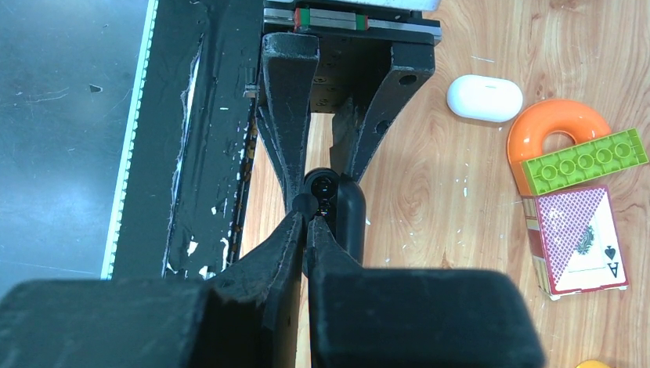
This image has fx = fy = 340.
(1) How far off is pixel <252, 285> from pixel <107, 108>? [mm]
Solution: 362
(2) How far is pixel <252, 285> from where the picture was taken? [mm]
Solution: 72
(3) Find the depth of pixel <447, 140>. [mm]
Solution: 329
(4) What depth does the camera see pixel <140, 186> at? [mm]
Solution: 341
